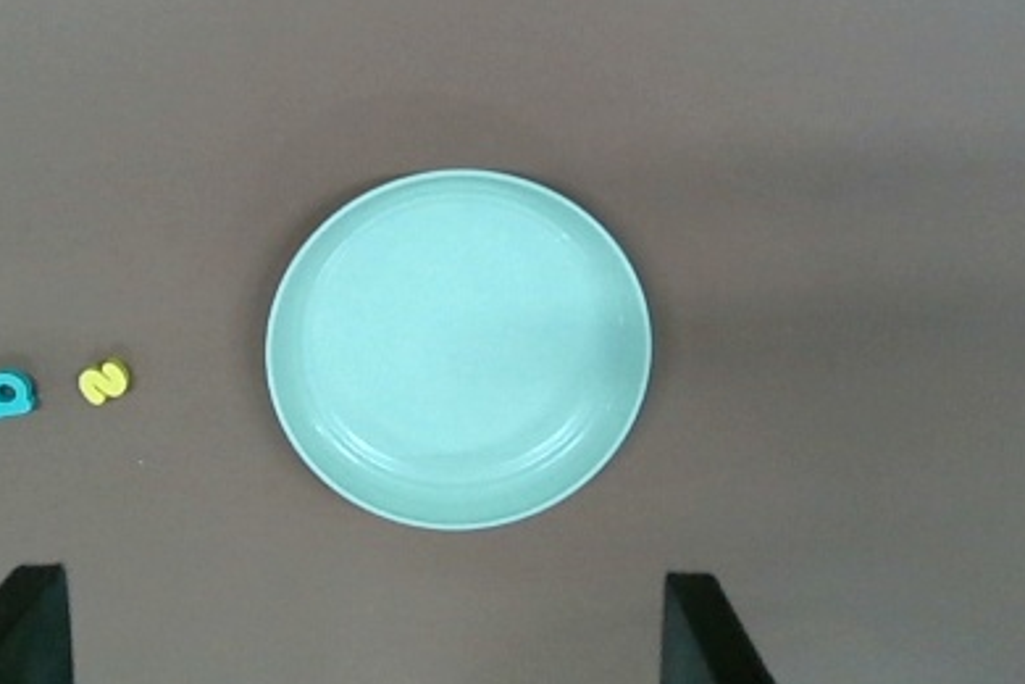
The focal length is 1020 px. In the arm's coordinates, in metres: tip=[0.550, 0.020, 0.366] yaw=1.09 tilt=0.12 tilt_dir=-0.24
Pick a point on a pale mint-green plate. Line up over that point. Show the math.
Pale mint-green plate: pixel (455, 327)
Spot straight below the gripper: (392, 188)
Offset right in the image: about 0.032 m
Offset up in the image: about -0.083 m
Image right, in the arm's axes = (cos(yaw), sin(yaw)) = (cos(1.09), sin(1.09)) = (0.462, 0.887)
Image up, in the arm's axes = (-sin(yaw), cos(yaw)) = (-0.887, 0.462)
Move = offset right * image right + offset up * image up = 0.032 * (0.462, 0.887) + (-0.083) * (-0.887, 0.462) = (0.088, -0.010) m
New position = tip + move = (0.550, 0.020) + (0.088, -0.010) = (0.638, 0.010) m
Length of the move = sqrt(0.088^2 + (-0.010)^2) = 0.089 m
Lined up before moving (within 0.02 m)? 0.089 >= 0.02, so no
